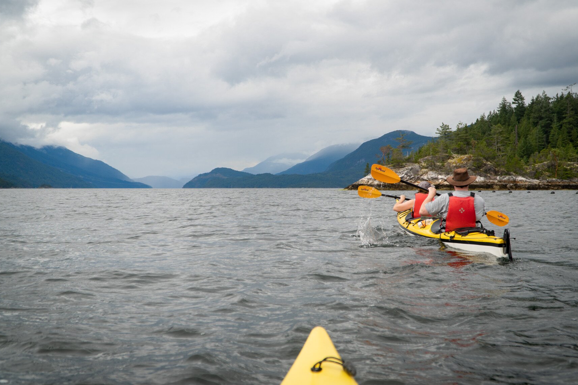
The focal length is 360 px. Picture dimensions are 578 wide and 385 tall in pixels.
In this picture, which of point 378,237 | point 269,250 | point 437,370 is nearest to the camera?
point 437,370

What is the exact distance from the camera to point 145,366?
4105 millimetres

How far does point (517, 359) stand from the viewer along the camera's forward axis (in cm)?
403

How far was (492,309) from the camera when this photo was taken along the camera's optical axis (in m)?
5.64

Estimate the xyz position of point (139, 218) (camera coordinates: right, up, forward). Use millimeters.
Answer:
(-9504, -1695, 23103)

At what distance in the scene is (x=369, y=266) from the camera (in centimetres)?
906

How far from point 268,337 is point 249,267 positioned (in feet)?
14.3

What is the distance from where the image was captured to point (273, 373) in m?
3.90

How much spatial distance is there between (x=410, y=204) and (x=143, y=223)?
14331 millimetres

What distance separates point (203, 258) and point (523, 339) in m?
7.84

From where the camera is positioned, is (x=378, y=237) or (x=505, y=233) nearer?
(x=505, y=233)

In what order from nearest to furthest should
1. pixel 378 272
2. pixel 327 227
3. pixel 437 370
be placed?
pixel 437 370 < pixel 378 272 < pixel 327 227

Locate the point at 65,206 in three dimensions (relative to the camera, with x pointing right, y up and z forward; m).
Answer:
(-22.48, -1.45, 36.56)

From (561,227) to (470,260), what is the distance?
10.3 meters

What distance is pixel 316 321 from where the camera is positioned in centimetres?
536

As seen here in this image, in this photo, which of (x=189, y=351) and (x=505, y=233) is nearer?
(x=189, y=351)

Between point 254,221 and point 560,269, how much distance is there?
15503 mm

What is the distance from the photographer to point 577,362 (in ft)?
12.8

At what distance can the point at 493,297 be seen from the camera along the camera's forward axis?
6246 mm

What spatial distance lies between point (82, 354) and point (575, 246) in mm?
13507

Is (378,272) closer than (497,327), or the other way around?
(497,327)

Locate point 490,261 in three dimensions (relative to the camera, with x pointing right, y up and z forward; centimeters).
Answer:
(518, -177, 913)

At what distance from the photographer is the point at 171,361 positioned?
4209 mm
